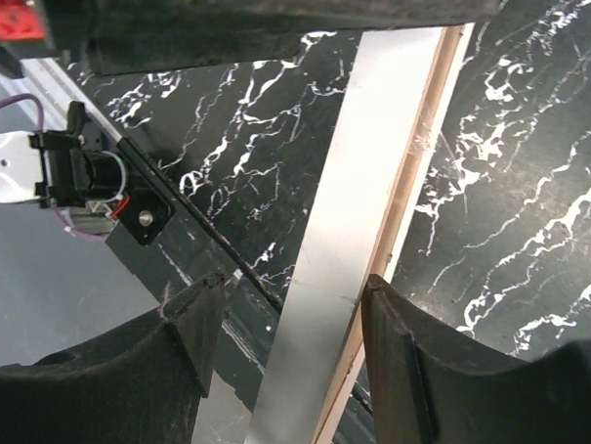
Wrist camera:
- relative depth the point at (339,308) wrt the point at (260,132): -0.366 meters.
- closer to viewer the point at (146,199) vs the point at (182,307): The point at (182,307).
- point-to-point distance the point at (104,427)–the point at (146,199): 0.522 meters.
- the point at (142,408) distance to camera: 0.077 meters.
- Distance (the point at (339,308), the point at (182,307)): 0.047 meters.
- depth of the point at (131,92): 0.559 meters.
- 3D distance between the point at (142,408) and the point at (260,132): 0.440 meters.
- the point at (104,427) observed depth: 0.063 meters.
